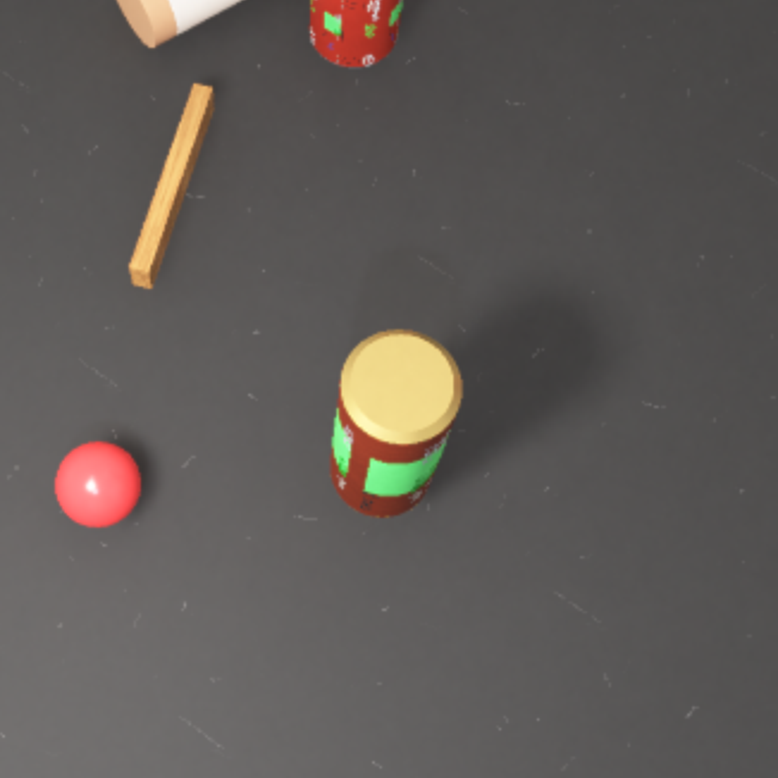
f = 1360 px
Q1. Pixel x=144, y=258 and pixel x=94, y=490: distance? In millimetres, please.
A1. ~137 mm

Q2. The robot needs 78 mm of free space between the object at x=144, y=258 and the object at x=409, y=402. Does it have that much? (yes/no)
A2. yes

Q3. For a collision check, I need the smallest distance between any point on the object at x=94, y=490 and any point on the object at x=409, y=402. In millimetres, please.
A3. ~98 mm

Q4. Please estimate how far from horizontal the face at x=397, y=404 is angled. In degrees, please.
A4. ~0°

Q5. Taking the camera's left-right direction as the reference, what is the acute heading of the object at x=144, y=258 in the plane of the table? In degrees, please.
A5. ~76°

